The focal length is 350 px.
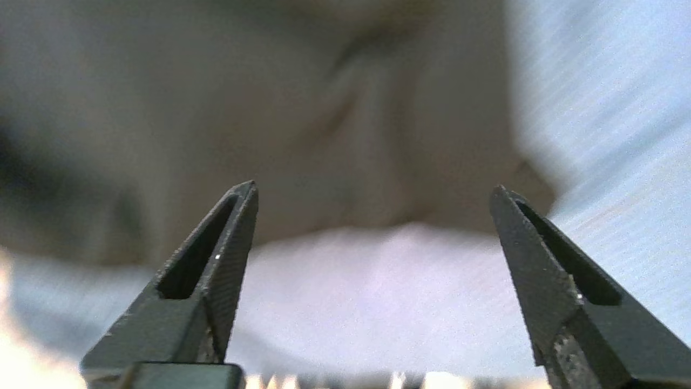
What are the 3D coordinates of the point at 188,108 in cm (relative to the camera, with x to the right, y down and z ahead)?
(-10.3, -5.7, 22.4)

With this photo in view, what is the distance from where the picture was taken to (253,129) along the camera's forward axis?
0.743 feet

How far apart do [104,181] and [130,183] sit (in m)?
0.019

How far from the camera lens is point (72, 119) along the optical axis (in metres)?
0.226

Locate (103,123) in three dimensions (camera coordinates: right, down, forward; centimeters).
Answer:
(-16.0, -4.8, 22.6)

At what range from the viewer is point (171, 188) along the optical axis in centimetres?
23.5

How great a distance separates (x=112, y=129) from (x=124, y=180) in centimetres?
3.4

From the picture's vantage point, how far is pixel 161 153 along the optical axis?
230mm

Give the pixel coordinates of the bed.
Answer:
(621,108)

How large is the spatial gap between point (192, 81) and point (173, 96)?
17mm

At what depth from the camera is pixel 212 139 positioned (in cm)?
22.8

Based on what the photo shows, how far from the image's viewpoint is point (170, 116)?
0.225m

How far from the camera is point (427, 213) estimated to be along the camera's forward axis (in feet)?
0.755

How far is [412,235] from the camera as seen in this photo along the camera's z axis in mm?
233

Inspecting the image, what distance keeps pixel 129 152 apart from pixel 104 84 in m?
0.045
